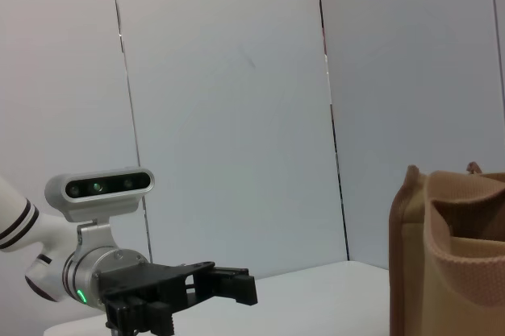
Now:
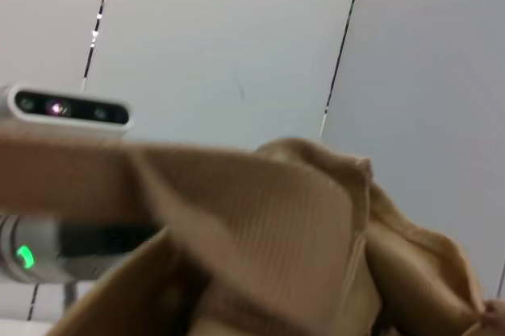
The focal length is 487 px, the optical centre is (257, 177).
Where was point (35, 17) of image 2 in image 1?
[76, 68]
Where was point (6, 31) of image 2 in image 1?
[59, 88]
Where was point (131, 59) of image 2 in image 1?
[158, 73]
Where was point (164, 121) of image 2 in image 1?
[201, 113]
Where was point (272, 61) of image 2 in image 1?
[268, 32]
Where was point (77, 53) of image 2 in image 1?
[117, 85]
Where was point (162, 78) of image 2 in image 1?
[187, 80]
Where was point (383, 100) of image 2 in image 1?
[371, 28]
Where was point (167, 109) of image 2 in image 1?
[200, 103]
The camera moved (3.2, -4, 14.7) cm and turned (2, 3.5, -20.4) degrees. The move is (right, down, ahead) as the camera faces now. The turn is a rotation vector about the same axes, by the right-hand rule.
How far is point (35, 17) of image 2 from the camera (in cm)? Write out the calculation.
Match in image 1: (76, 68)
Lens distortion: small
Corrected for the turn = (76, 68) rotated by (-2, -3.5, 20.4) degrees = (91, 21)
Shift in x = 91 − 35 = 56 px
Pixels from centre = 91 − 257 = -166 px
Depth = (focal length × move right − pixels from centre × move ahead) ÷ shift = (487 × 3.2 − (-166) × 14.7) ÷ 56 = (1558.4 − (-2440.2)) ÷ 56 = 3998.6 ÷ 56 = 71.4 cm
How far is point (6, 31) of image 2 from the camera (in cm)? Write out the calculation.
Match in image 1: (59, 88)
Lens distortion: small
Corrected for the turn = (59, 88) rotated by (-2, -3.5, 20.4) degrees = (68, 34)
Shift in x = 68 − 6 = 62 px
Pixels from centre = 68 − 257 = -189 px
Depth = (focal length × move right − pixels from centre × move ahead) ÷ shift = (487 × 3.2 − (-189) × 14.7) ÷ 62 = (1558.4 − (-2778.3)) ÷ 62 = 4336.7 ÷ 62 = 69.9 cm
